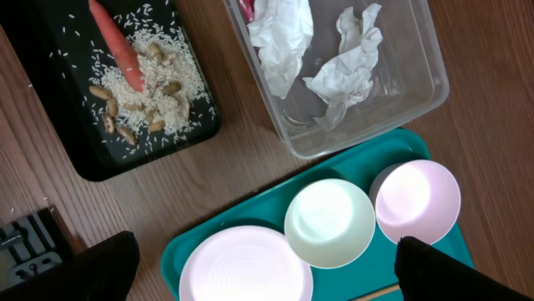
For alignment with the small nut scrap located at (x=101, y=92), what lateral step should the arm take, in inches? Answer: 8 in to the left
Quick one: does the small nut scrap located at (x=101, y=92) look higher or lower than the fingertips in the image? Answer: higher
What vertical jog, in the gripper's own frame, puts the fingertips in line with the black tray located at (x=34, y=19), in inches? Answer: 3 in up
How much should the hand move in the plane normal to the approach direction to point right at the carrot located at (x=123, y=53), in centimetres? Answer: 17 cm to the left and 4 cm up
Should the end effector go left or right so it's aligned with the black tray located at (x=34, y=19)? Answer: left
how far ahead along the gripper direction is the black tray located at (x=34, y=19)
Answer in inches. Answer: 12 in
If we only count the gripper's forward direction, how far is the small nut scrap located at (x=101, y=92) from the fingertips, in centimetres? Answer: 27 cm
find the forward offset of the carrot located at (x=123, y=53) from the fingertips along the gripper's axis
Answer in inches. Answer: 11 in
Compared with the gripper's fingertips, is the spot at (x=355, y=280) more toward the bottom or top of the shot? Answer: bottom
